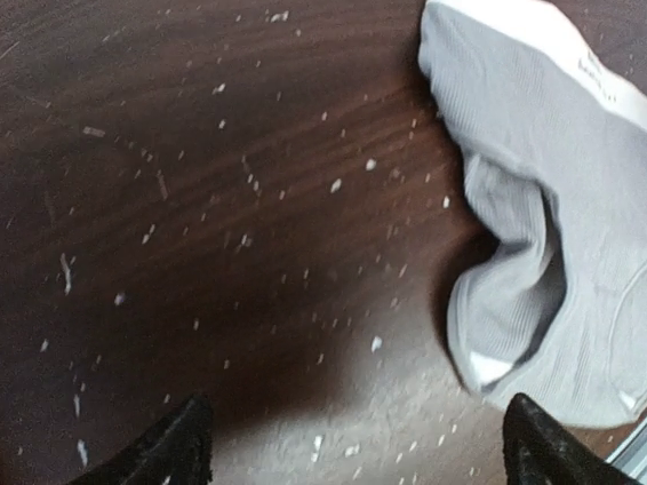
Q: how far should the hand go to the side and up or down to be in front of the cloth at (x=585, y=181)
Use a full sentence.
A: The offset is 0.138 m to the right and 0.023 m up.
Q: How much reach is still needed along the approach axis to get level with the cloth? Tell me briefly.
A: 0.136 m forward.
